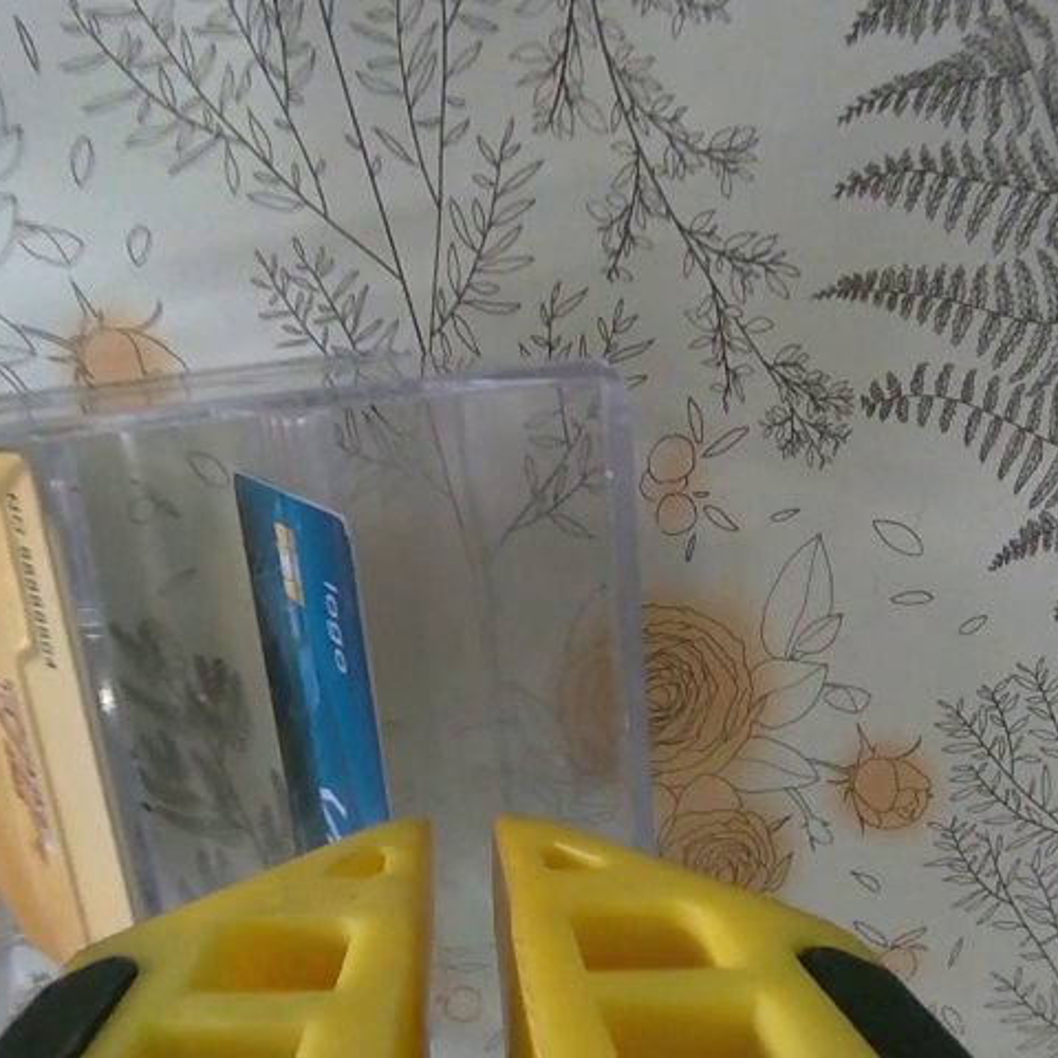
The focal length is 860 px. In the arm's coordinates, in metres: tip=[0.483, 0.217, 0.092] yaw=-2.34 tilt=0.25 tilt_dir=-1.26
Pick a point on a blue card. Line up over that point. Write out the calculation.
Blue card: pixel (294, 589)
Spot straight below the gripper: (411, 633)
Offset right in the picture ≈ -0.020 m
Offset up in the picture ≈ 0.016 m
Picture right, in the arm's axes = (cos(yaw), sin(yaw)) = (cos(-2.34), sin(-2.34)) = (-0.696, -0.718)
Picture up, in the arm's axes = (-sin(yaw), cos(yaw)) = (0.718, -0.696)
Move = offset right · picture right + offset up · picture up = -0.020 · (-0.696, -0.718) + 0.016 · (0.718, -0.696) = (0.025, 0.003) m
Target = tip + move = (0.483, 0.217) + (0.025, 0.003) = (0.508, 0.220) m
Length of the move = √(0.025² + 0.003²) = 0.025 m
Lined up before the move (within 0.02 m)? 0.025 ≥ 0.02, so no
